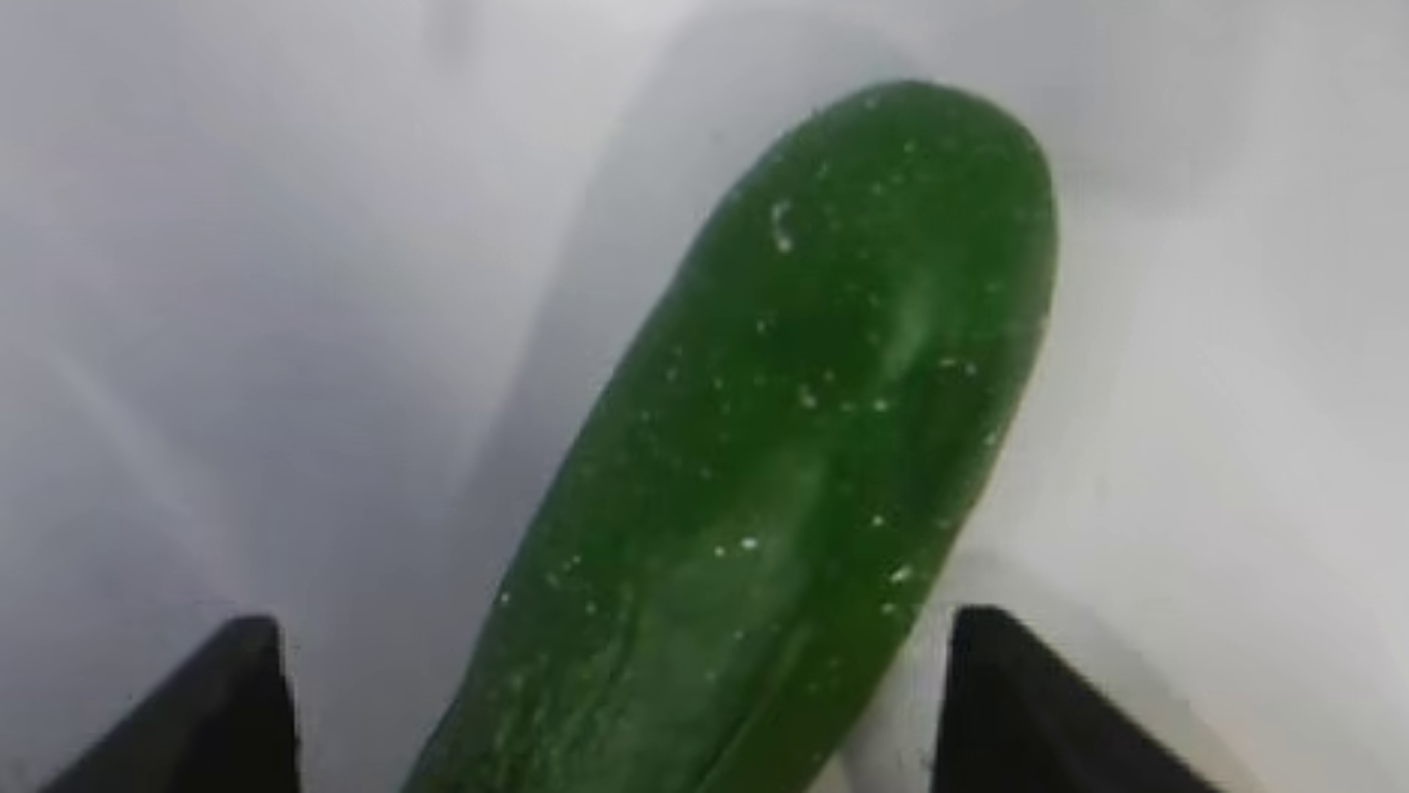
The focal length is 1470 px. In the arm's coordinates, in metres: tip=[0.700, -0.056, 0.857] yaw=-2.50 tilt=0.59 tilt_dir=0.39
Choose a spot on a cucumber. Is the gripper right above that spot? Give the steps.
Cucumber: pixel (701, 611)
Spot straight below the gripper: (755, 594)
Gap right in the image ≈ -0.005 m
Gap up in the image ≈ -0.003 m
Image right, in the arm's axes = (cos(yaw), sin(yaw)) = (cos(-2.50), sin(-2.50)) = (-0.801, -0.598)
Image up, in the arm's axes = (-sin(yaw), cos(yaw)) = (0.598, -0.801)
Move = gap right · image right + gap up · image up = -0.005 · (-0.801, -0.598) + (-0.003) · (0.598, -0.801) = (0.002, 0.005) m
Goal = tip + move = (0.700, -0.056) + (0.002, 0.005) = (0.702, -0.051) m
Distance to move = √(0.002² + 0.005²) = 0.005 m
Lined up (within 0.02 m)? 0.005 < 0.02, so yes
